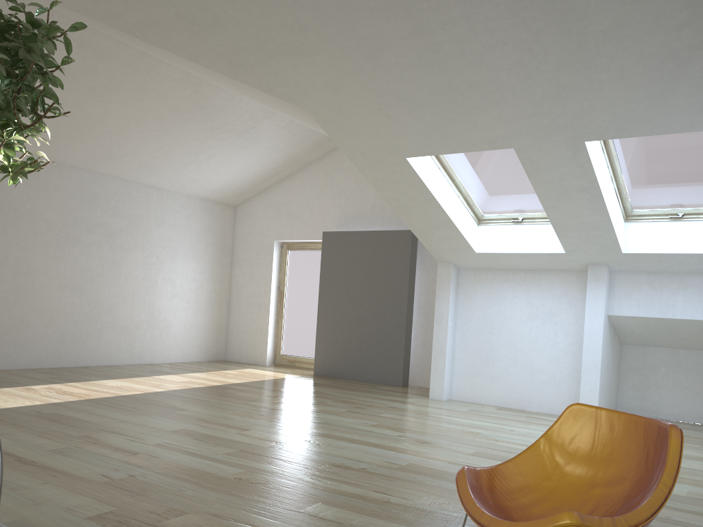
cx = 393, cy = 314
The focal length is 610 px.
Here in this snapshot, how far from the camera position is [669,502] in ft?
12.1

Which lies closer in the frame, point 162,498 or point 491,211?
point 162,498

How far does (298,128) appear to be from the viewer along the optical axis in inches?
351

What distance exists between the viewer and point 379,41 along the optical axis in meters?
4.36

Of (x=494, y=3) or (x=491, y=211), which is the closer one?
(x=494, y=3)

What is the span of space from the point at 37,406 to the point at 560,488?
492 centimetres

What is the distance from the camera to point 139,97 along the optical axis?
7.32 meters

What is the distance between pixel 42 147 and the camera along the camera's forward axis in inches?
306

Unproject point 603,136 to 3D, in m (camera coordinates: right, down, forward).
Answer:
(1.62, -1.37, 4.69)

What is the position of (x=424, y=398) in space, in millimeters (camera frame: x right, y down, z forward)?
(387, 1057, 7632)

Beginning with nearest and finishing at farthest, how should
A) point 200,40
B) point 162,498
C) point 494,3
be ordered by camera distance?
point 162,498 → point 494,3 → point 200,40

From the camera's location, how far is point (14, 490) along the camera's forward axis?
312cm

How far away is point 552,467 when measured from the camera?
2402mm

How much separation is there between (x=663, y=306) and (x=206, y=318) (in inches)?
289

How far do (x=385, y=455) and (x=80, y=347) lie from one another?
6067 millimetres

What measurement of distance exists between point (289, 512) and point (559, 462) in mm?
1408

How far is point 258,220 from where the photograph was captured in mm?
10643

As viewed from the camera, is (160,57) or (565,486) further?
(160,57)

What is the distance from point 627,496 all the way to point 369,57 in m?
3.64

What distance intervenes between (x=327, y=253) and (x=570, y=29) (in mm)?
6050

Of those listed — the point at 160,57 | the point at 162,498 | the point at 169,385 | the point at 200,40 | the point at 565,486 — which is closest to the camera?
the point at 565,486

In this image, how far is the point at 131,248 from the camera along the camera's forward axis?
9205 millimetres

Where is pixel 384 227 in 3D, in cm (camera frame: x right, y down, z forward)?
(-14, -132, 927)
